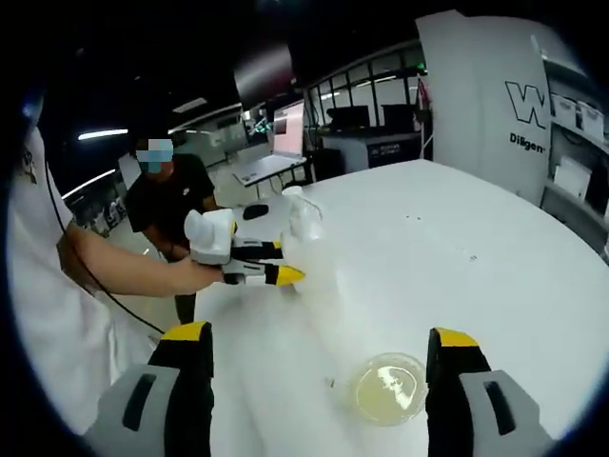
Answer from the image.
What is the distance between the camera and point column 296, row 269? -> Approx. 13.3 in.
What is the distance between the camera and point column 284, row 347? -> Approx. 11.0 in.
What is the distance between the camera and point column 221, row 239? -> Approx. 10.6 in.
